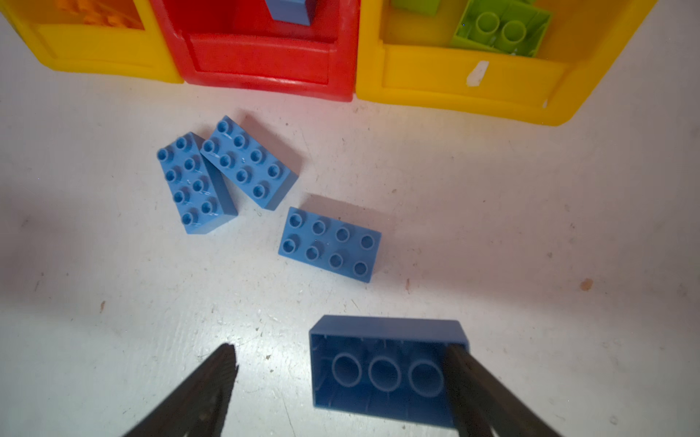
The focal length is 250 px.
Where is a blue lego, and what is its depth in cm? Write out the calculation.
Location: (336, 246)
Endpoints: (283, 231), (375, 258)
Size in the image = sqrt((375 - 283)^2 + (258 - 231)^2) = 96 px
Real size: about 6.4 cm
Depth = focal length * real size / size in the image = 250 * 6.4 / 96 = 16.7 cm
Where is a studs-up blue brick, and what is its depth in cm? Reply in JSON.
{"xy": [202, 201], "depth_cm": 17.3}
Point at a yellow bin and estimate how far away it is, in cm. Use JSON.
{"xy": [412, 70], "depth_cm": 14.2}
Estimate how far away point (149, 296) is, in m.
0.195
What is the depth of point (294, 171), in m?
0.188
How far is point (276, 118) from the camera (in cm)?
19.3
